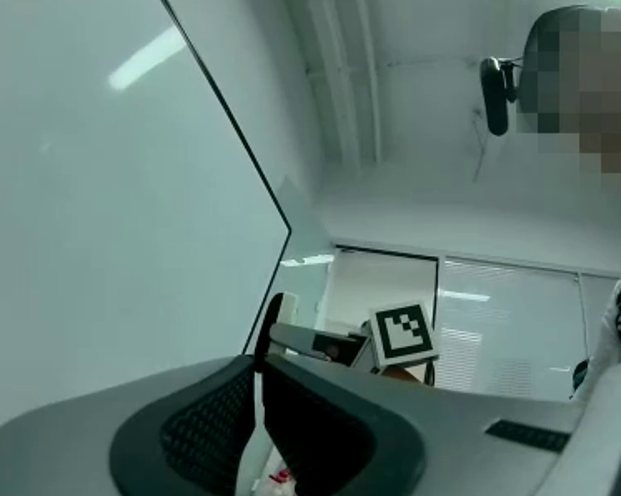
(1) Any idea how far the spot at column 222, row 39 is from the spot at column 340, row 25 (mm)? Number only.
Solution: 1243
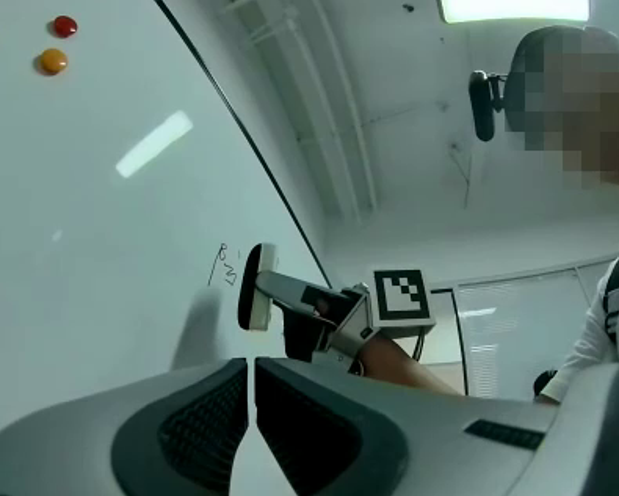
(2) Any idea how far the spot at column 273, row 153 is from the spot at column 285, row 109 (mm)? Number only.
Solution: 754
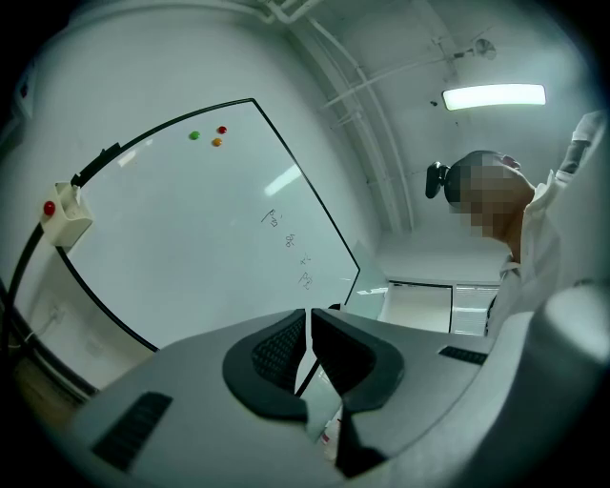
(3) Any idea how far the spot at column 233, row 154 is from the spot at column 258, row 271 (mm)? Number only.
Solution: 429
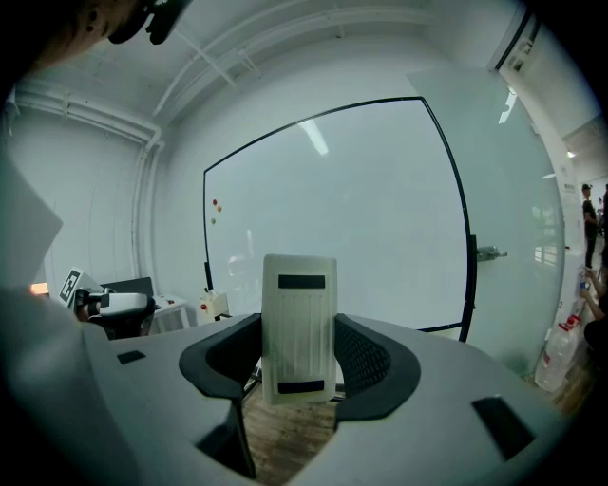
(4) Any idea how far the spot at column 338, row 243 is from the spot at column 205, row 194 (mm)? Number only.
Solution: 803
